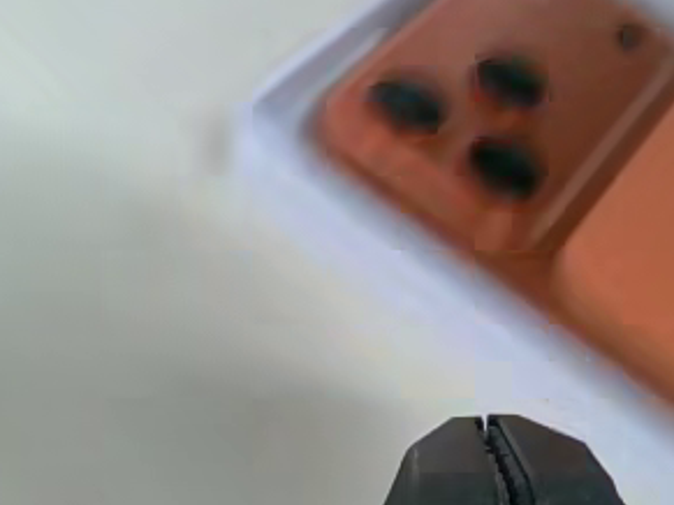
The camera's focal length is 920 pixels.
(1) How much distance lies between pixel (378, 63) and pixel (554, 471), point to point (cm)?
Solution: About 10.0 centimetres apart.
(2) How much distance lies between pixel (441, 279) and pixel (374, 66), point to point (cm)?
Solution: About 3.9 centimetres apart.
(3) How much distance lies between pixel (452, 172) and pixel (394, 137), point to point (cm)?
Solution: About 1.1 centimetres apart.
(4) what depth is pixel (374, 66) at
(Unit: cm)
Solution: 16.0 centimetres from the camera.
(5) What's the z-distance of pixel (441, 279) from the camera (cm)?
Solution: It's roughly 14.9 centimetres from the lens.
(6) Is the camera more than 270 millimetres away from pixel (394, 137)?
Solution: no
